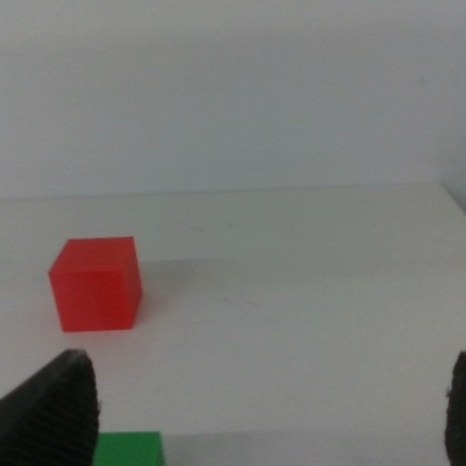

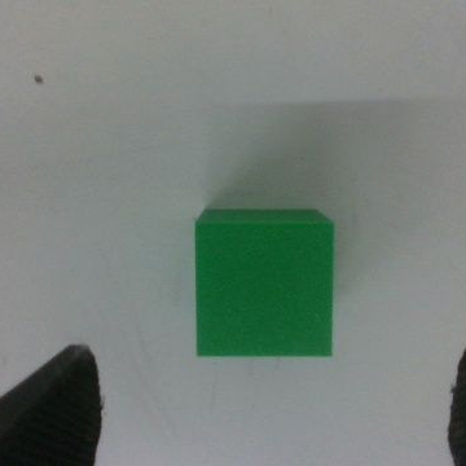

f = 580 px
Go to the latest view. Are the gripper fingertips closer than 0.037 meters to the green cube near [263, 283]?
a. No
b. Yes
a.
